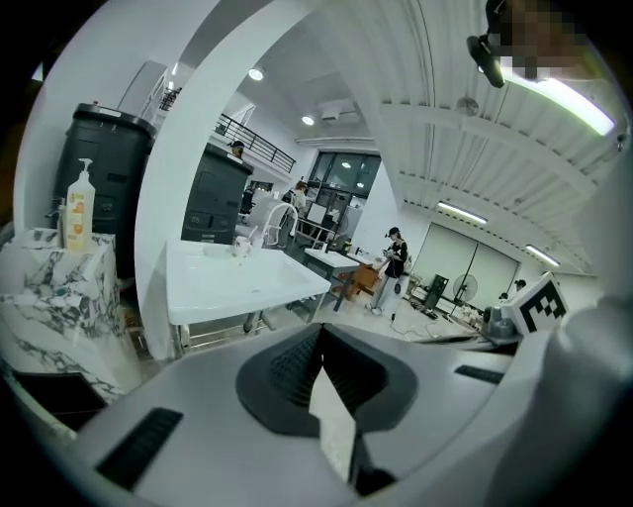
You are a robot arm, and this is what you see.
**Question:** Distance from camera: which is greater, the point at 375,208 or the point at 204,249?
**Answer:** The point at 375,208 is more distant.

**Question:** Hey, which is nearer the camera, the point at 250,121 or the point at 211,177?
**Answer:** The point at 211,177 sits closer.

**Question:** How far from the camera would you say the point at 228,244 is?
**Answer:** The camera is 1.12 m from the point at 228,244.

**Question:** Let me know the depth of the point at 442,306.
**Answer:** I'd estimate 3.82 m.

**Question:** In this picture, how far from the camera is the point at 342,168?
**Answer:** The point at 342,168 sits about 6.07 m away.

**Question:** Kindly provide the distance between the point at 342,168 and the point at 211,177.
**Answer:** 6.44 m or so.

